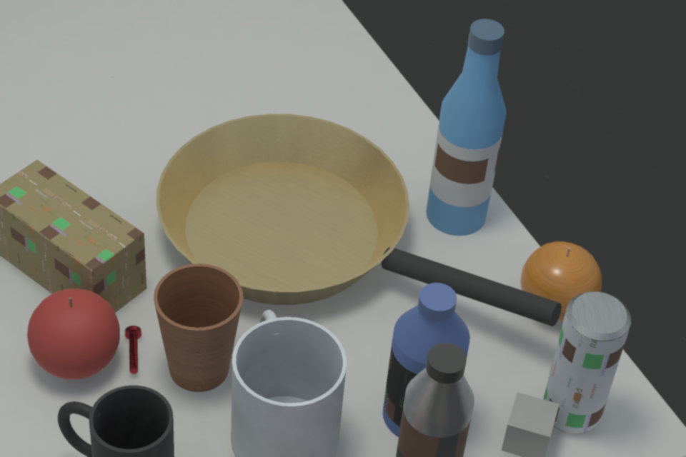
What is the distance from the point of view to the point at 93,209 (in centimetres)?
133.7

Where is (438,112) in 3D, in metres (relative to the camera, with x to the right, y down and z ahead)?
(0.160, -0.195, 2.497)

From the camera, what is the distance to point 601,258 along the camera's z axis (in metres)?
2.283

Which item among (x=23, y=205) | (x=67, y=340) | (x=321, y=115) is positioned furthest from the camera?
(x=321, y=115)

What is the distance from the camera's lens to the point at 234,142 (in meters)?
1.483

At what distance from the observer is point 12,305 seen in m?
1.352

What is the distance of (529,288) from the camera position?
53.19 inches

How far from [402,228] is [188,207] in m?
0.215

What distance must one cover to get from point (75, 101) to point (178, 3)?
19.8 centimetres

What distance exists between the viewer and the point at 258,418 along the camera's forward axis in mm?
1181

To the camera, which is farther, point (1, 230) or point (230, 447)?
point (1, 230)

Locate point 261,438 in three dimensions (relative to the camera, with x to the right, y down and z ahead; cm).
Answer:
(-6.5, 16.9, 119.7)

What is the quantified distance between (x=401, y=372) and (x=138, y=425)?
8.65 inches

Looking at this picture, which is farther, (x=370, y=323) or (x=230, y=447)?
(x=370, y=323)

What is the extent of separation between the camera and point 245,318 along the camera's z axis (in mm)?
1359

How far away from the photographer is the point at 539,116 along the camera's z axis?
2507 mm

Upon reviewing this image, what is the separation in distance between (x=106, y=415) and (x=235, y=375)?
11.0 centimetres
